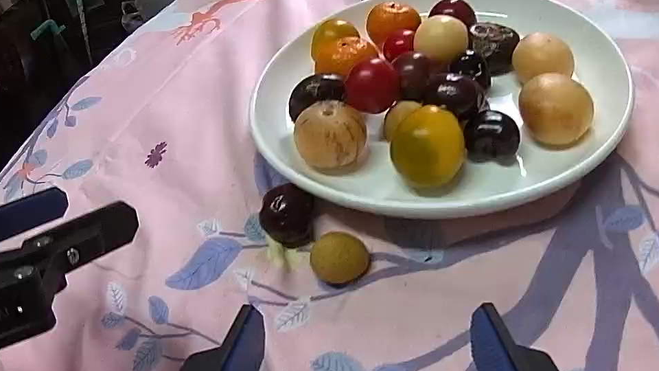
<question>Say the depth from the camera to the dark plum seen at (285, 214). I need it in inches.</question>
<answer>8.7 in</answer>
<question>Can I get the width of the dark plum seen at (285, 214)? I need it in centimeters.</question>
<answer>2.9 cm</answer>
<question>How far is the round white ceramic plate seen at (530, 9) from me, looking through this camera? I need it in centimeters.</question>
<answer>30.3 cm</answer>
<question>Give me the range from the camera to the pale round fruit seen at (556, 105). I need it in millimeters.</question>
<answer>212 mm</answer>
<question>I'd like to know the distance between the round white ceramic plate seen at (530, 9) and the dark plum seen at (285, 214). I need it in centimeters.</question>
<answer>25.6 cm</answer>
